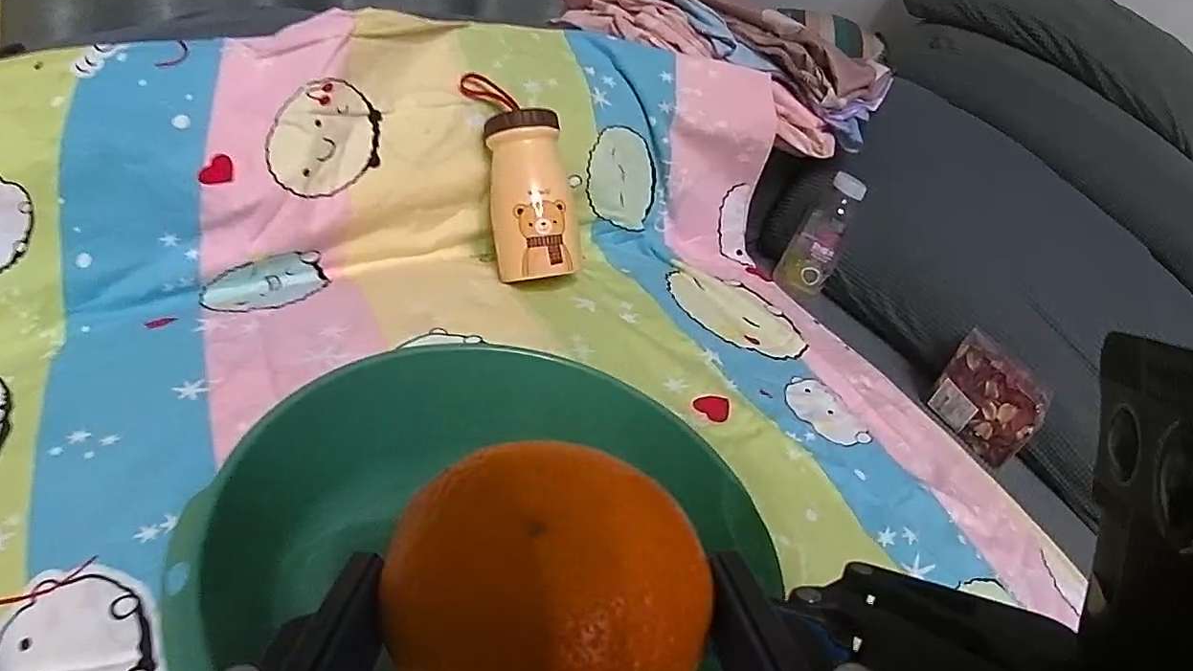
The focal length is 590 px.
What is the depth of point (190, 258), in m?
0.373
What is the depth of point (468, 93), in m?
0.437
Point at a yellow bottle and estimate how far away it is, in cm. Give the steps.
Position in the image: (532, 200)
Edges: (488, 200), (571, 189)
Apparent size = sqrt((571 - 488)^2 + (200 - 189)^2) = 84 px
Physical size: about 6.6 cm
Depth = focal length * physical size / apparent size = 590 * 6.6 / 84 = 46.4 cm
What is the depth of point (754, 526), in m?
0.220
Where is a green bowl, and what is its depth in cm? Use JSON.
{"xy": [283, 478], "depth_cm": 21.4}
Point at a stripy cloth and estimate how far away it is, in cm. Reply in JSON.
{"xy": [101, 248], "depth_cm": 32.8}
